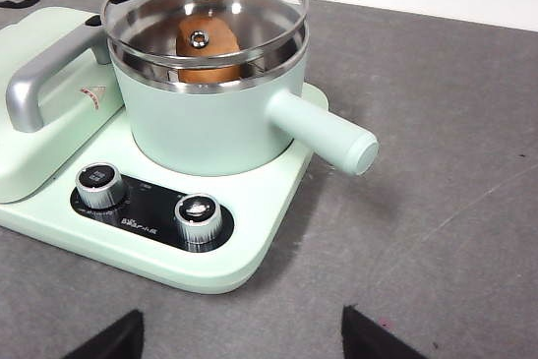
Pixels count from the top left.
Suppose the picture is mirrored top-to-bottom. Is the lid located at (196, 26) then to the left or right of the chrome handle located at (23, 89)?
Options: right | left
right

Listing them left to right as the camera sees them, which should I name first, the chrome handle or the lid?
Options: the lid | the chrome handle
the chrome handle

